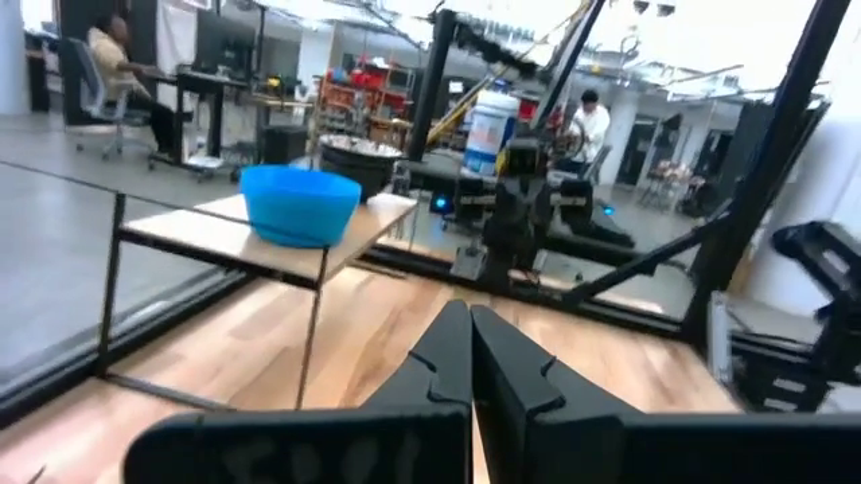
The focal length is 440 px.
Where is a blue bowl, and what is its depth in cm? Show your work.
Position in the image: (300, 200)
Endpoints: (245, 200), (352, 216)
Span in the image = sqrt((352 - 245)^2 + (216 - 200)^2) = 108 px
Real span ≈ 10.5 cm
Depth = focal length * real span / span in the image = 440 * 10.5 / 108 = 42.8 cm
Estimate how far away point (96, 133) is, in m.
4.064
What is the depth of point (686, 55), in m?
3.512
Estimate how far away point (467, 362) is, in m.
0.074
